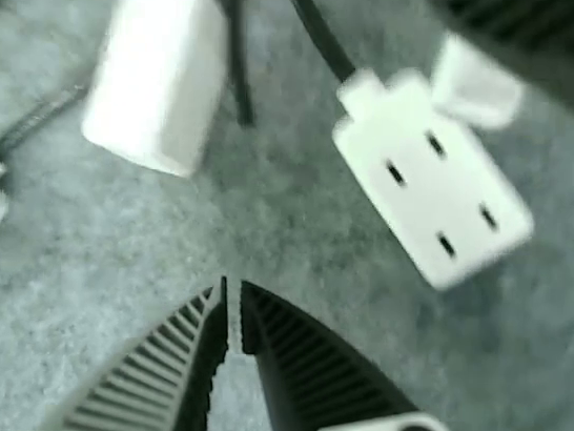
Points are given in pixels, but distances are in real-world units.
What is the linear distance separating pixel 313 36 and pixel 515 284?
92mm

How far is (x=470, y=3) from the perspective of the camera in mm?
61

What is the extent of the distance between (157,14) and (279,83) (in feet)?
0.13

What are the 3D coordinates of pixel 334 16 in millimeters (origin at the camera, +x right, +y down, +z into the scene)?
(14, -59, 141)

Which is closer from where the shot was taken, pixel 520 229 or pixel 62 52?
pixel 520 229

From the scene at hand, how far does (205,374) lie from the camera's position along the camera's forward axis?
0.10 metres

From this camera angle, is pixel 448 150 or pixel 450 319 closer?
pixel 448 150

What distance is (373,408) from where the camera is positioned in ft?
0.26

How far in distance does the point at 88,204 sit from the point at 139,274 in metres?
0.03

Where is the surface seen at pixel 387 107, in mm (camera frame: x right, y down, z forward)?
(26, -27, 122)

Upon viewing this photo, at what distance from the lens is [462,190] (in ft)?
0.39

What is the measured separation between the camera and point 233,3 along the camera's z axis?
0.14m

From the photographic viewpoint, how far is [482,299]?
0.14 m

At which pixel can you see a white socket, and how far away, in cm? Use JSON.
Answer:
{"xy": [432, 192], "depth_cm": 12.0}

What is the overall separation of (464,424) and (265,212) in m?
0.09

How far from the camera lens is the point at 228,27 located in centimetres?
14.3

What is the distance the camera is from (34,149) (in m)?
0.16
